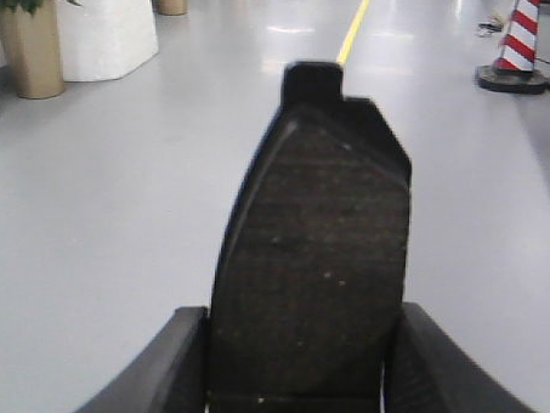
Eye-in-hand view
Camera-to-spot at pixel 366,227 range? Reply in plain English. The depth of the spot at pixel 366,227 is 115mm.
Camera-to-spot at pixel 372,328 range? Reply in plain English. The depth of the spot at pixel 372,328 is 118mm.
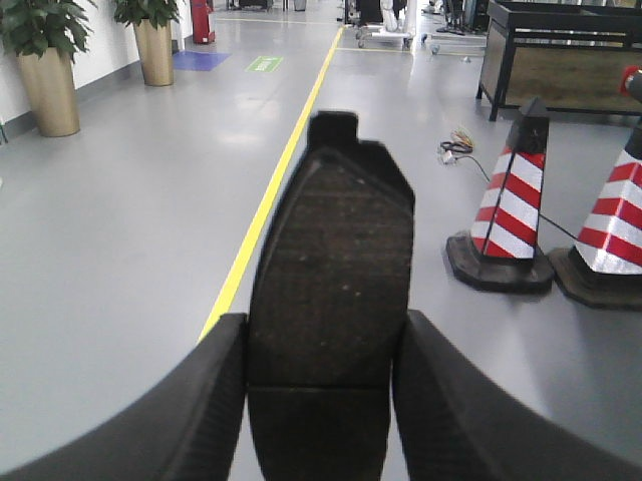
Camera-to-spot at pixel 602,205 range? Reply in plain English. The depth of the spot at pixel 602,205 is 1805mm.
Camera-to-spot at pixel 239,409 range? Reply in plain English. The depth of the spot at pixel 239,409 is 110mm.
